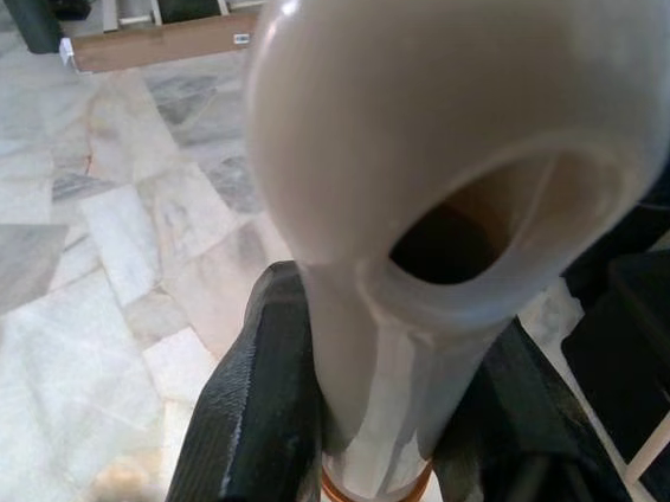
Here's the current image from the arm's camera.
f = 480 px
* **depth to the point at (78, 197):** 117.2 centimeters
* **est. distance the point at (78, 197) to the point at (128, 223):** 16.8 centimeters
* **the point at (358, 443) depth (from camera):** 6.8 centimeters
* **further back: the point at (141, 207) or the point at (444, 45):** the point at (141, 207)
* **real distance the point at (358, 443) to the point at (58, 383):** 98.6 centimeters
